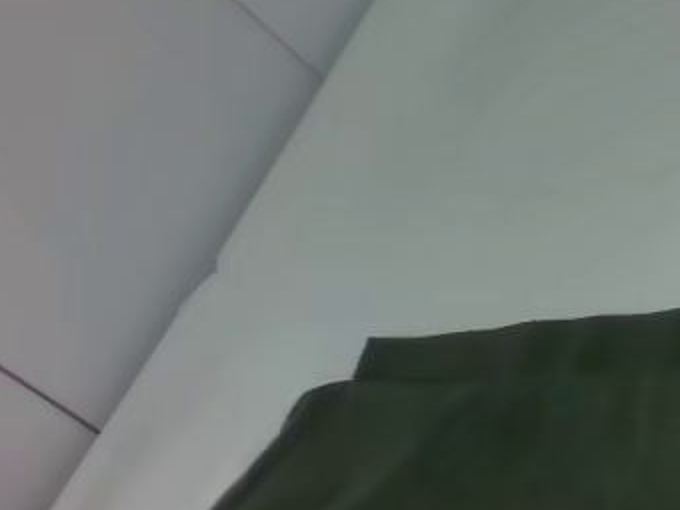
What's the length of the vector from point (167, 249) to point (597, 51), in cm? A rough figure will do.
48
Distance between point (15, 329) and point (431, 395) please
[cm] A rough figure will do.
49
From this vantage point, how far off is point (15, 329), in cm? A rough figure will do.
101
